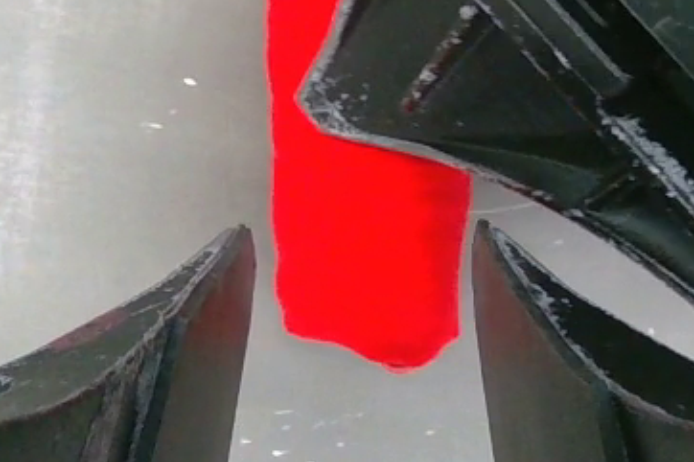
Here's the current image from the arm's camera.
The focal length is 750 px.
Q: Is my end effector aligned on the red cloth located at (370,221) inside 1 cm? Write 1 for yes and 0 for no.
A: 0
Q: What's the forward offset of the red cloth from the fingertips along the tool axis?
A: Around 1.9 cm.
